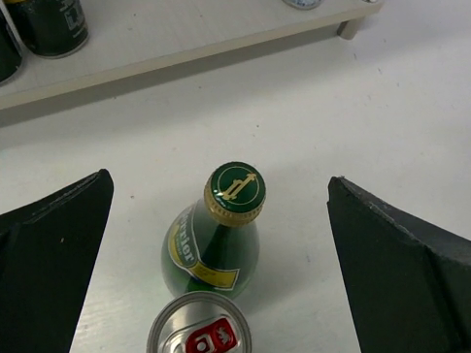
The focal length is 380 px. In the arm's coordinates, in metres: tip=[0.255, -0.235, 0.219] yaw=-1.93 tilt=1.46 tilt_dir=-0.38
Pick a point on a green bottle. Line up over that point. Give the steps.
Green bottle: pixel (211, 242)
Going straight down, the gripper lands at: (210, 204)
Error right in the image ≈ 0.006 m
Error up in the image ≈ -0.005 m
Image right, in the arm's axes = (cos(yaw), sin(yaw)) = (cos(-1.93), sin(-1.93)) = (-0.352, -0.936)
Image up, in the arm's axes = (-sin(yaw), cos(yaw)) = (0.936, -0.352)
Move = error right × image right + error up × image up = 0.006 × (-0.352, -0.936) + (-0.005) × (0.936, -0.352) = (-0.007, -0.004) m
New position = tip + move = (0.255, -0.235) + (-0.007, -0.004) = (0.248, -0.239) m
Distance to move = √((-0.007)² + (-0.004)²) = 0.008 m
Lined up before moving (within 0.02 m)? 0.008 < 0.02, so yes
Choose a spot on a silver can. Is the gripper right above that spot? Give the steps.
Silver can: pixel (198, 340)
Going straight down, the gripper lands at: (210, 204)
Error right in the image ≈ 0.004 m
Error up in the image ≈ -0.050 m
Image right, in the arm's axes = (cos(yaw), sin(yaw)) = (cos(-1.93), sin(-1.93)) = (-0.352, -0.936)
Image up, in the arm's axes = (-sin(yaw), cos(yaw)) = (0.936, -0.352)
Move = error right × image right + error up × image up = 0.004 × (-0.352, -0.936) + (-0.050) × (0.936, -0.352) = (-0.048, 0.014) m
New position = tip + move = (0.255, -0.235) + (-0.048, 0.014) = (0.207, -0.221) m
Distance to move = √((-0.048)² + 0.014²) = 0.050 m
Lined up (within 0.02 m)? 0.050 ≥ 0.02, so no
